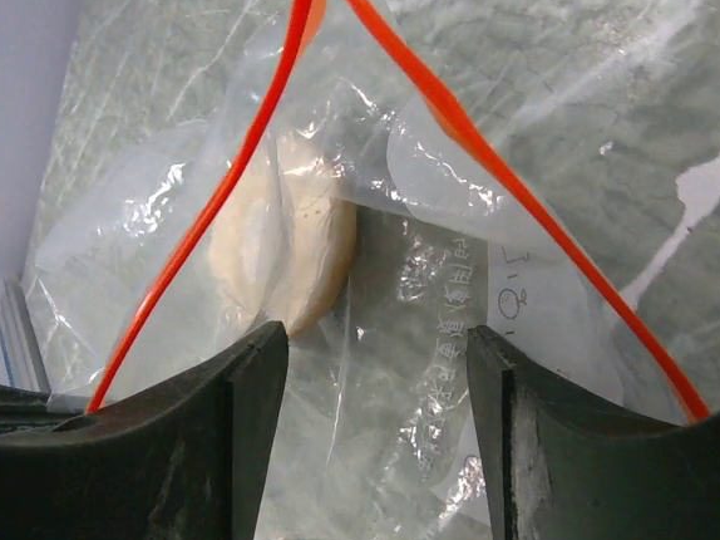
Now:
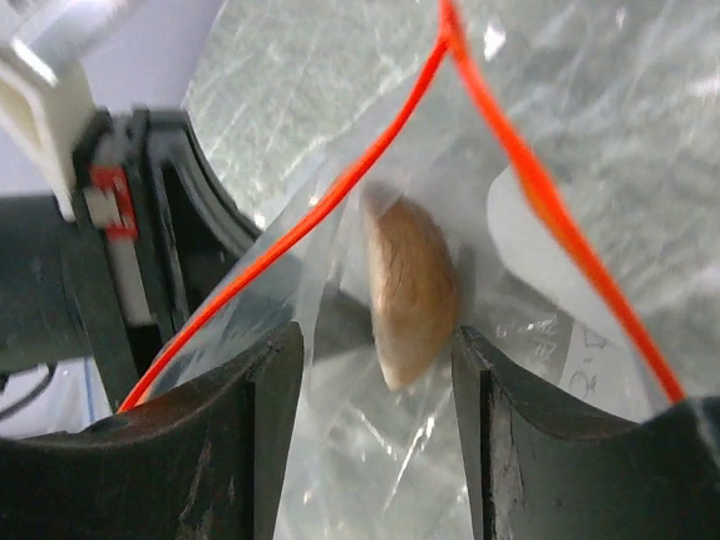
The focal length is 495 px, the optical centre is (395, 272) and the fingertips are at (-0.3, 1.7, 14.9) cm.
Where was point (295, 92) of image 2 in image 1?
[171, 29]
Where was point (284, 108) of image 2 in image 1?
[162, 48]
